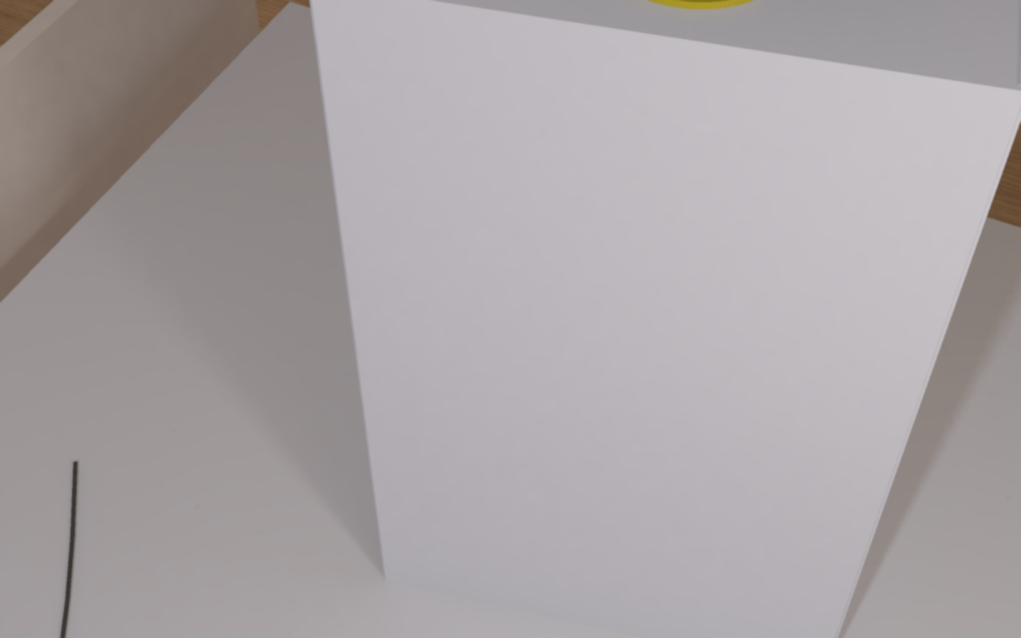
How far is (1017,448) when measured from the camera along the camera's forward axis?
1.160m

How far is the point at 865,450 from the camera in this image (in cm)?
82.5

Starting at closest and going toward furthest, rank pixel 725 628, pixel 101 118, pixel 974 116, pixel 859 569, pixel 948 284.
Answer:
1. pixel 974 116
2. pixel 948 284
3. pixel 859 569
4. pixel 725 628
5. pixel 101 118

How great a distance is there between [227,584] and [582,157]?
1.723 feet

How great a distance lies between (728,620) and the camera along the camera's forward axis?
1.001m

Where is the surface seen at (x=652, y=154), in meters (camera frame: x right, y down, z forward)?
(0.070, -0.080, 0.697)

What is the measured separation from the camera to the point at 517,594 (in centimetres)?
104.7

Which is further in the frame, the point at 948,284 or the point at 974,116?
the point at 948,284

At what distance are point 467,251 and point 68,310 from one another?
601mm

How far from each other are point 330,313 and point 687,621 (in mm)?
433

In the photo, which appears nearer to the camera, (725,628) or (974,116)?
(974,116)

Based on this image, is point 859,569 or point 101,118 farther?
point 101,118

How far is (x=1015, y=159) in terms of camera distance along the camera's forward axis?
2.413 meters

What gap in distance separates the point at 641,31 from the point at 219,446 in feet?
2.097

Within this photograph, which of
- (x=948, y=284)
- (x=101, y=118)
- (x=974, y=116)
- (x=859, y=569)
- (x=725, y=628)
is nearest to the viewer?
(x=974, y=116)

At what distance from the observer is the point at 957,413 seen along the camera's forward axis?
118.3 centimetres

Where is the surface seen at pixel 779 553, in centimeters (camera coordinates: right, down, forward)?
(17.4, 15.2, 92.5)

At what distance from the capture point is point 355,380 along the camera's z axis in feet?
3.958

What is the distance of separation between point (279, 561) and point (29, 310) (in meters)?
0.356

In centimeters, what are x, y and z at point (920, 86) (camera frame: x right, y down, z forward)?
(18.1, -10.3, 62.9)

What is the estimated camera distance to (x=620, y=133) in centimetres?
69.3

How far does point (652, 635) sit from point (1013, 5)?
55.2 centimetres

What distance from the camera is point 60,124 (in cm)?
134.9
